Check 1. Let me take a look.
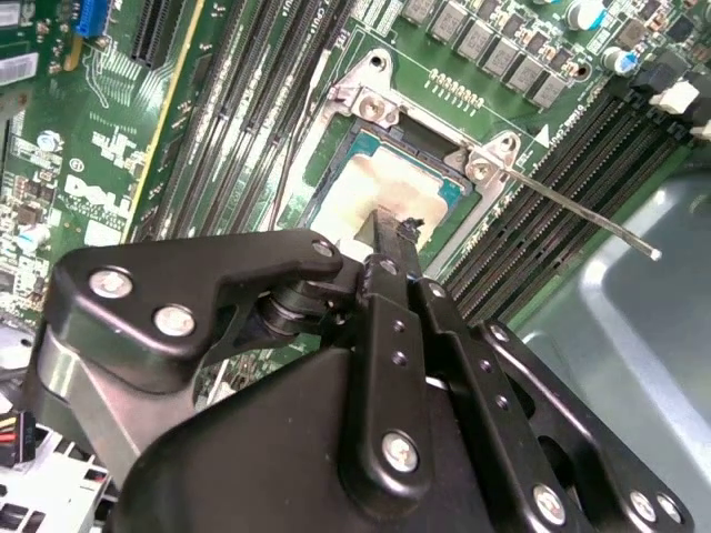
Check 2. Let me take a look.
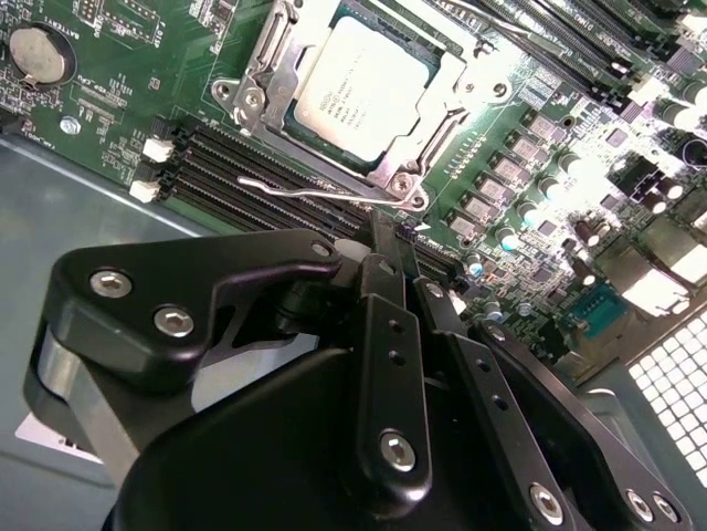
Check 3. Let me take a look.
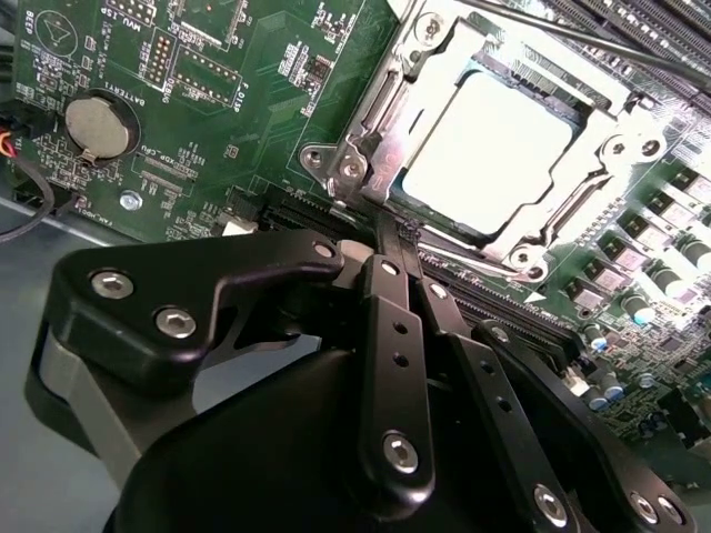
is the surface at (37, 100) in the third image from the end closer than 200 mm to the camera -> Yes.
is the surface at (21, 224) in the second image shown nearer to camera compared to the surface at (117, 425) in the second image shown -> No.
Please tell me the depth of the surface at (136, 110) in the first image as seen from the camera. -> 157 mm.
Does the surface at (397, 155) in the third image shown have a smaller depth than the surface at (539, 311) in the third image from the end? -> Yes.
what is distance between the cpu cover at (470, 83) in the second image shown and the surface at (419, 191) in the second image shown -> 49 mm.
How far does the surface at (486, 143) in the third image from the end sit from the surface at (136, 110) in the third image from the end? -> 127 mm.
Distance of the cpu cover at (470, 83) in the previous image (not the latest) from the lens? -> 165 mm.
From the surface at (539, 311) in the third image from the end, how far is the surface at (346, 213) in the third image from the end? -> 103 mm.
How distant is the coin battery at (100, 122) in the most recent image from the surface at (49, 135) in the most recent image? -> 25 mm.
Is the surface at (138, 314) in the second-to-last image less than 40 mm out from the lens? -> No.
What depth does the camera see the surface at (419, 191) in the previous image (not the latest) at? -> 194 mm.
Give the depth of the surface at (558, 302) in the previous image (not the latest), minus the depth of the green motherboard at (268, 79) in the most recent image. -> 89 mm.
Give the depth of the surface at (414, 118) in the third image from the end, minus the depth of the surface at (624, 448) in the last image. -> 58 mm.
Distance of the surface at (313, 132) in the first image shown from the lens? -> 159 mm.
